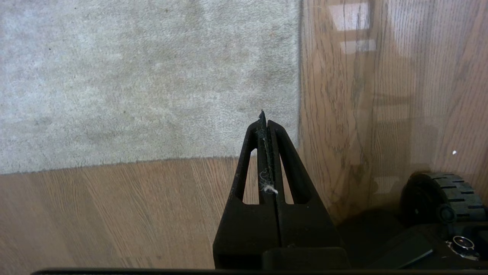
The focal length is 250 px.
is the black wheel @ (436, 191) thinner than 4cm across No
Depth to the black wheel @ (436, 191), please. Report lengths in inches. 16.9in
